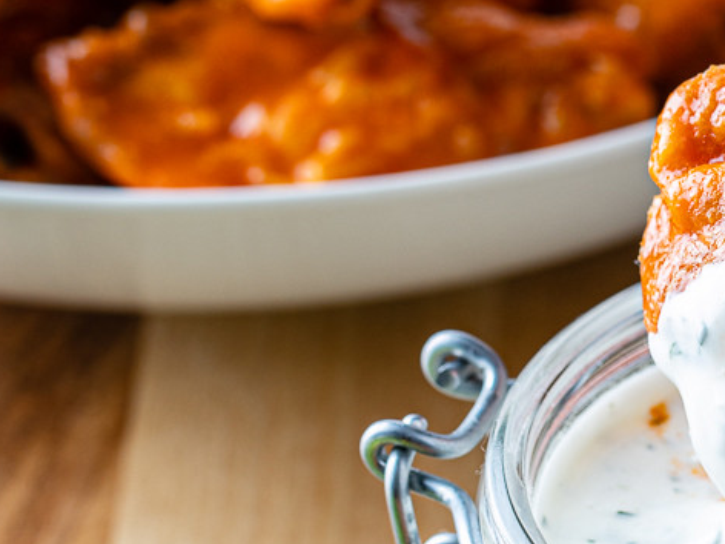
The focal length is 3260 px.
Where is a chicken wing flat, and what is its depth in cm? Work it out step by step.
Location: (329, 89)
Opposite edges: (56, 102), (641, 82)
Size in the image = sqrt((641 - 56)^2 + (102 - 82)^2) = 585 px
Physical size: about 8.7 cm
Distance = focal length * physical size / size in the image = 3260 * 8.7 / 585 = 48.5 cm
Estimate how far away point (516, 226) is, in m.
0.482
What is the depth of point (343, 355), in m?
0.515
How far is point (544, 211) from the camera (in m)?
0.481
